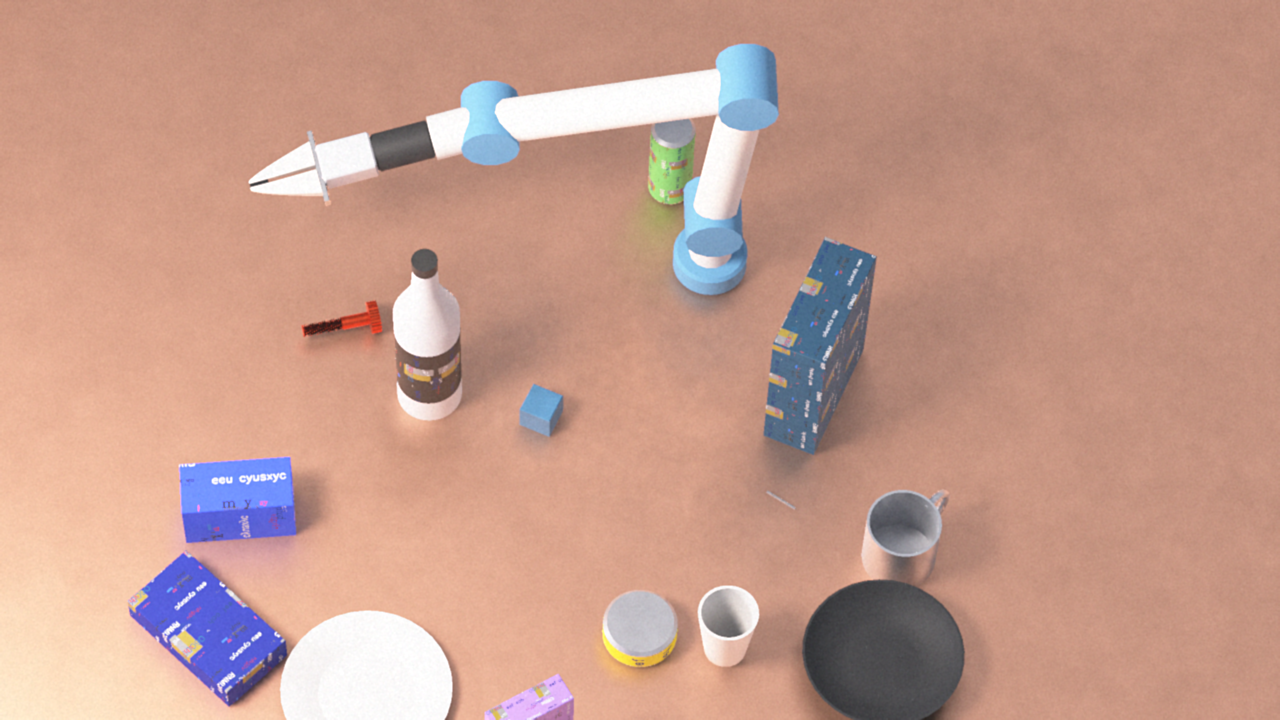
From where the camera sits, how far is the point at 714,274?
4.92m

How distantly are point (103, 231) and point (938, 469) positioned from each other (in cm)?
104.6

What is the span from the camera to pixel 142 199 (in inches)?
196.52

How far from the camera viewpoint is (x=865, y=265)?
185.70 inches

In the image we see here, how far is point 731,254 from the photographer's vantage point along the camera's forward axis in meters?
4.93

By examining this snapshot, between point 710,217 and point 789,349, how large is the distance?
0.799 ft

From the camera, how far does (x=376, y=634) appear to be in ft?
15.41

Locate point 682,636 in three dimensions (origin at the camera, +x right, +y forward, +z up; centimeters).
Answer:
(4.9, 471.6, -31.7)

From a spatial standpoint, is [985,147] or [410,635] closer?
[410,635]

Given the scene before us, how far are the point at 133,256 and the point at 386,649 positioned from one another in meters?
0.61

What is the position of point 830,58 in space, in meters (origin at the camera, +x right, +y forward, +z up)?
(0.237, 5.119, 0.375)

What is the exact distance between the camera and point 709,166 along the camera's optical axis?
15.586 feet

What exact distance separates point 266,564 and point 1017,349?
931mm

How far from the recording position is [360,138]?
15.657 feet

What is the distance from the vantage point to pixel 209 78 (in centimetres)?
508.1
